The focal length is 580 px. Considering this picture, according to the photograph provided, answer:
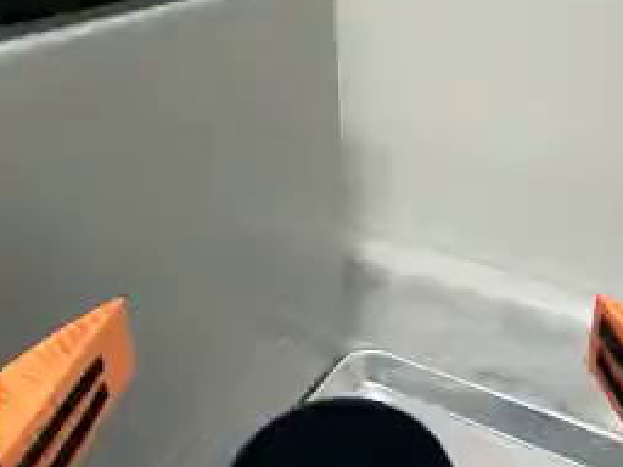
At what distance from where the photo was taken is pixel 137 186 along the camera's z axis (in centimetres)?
25.9

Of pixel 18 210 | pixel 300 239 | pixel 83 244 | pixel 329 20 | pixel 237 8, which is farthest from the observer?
pixel 300 239

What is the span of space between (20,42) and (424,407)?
0.386 m

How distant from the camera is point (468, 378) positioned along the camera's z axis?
47.6 cm

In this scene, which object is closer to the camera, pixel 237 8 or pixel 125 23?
pixel 125 23

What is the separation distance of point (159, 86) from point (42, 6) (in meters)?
0.053

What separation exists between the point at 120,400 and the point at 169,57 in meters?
0.158

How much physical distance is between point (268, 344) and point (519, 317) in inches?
7.40

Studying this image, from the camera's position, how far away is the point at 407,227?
483 mm

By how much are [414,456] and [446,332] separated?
0.779 ft

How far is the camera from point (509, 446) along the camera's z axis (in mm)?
431

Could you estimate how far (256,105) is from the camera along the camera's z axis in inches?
12.30

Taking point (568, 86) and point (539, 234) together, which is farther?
point (539, 234)

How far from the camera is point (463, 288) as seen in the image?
1.477 ft

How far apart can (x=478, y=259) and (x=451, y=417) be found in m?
0.124

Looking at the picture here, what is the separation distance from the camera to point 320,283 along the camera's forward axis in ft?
1.383

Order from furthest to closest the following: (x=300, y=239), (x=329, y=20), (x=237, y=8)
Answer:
1. (x=300, y=239)
2. (x=329, y=20)
3. (x=237, y=8)

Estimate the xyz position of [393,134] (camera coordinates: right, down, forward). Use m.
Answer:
(0.064, -0.077, 0.448)

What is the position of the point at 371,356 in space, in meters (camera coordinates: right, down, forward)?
(0.050, 0.100, 0.488)

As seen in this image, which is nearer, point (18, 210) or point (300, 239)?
point (18, 210)

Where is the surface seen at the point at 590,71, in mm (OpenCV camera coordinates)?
(175, -102, 348)

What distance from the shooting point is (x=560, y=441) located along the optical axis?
415mm

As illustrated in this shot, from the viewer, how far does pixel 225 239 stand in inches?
12.55
